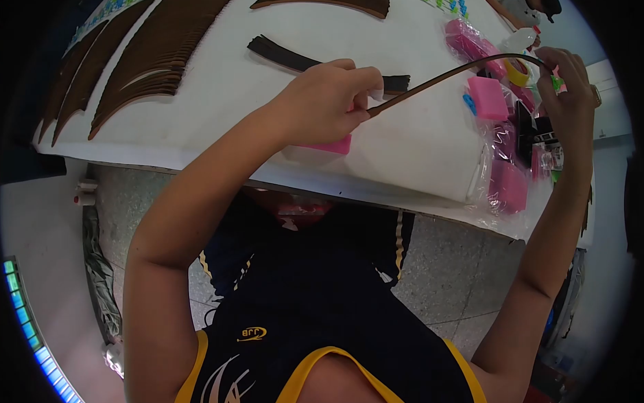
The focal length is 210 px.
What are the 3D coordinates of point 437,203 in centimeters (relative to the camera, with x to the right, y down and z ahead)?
(23.3, 0.3, 37.9)

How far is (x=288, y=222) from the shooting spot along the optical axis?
0.596 m

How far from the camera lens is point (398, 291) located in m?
1.070

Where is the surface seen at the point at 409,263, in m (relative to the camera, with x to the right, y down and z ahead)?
(0.502, 0.354, 1.088)

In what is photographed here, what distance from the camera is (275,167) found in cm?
34.3

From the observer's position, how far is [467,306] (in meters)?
1.111

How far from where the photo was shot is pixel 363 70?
7.29 inches

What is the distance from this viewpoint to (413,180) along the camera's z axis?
0.342 m

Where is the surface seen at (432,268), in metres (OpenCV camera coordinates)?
(0.665, 0.398, 1.097)

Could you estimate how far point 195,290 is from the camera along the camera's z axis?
0.959 m

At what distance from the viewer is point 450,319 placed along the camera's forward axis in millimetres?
1102

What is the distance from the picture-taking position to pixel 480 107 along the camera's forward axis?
0.333 meters

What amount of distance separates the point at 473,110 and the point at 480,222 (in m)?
0.252
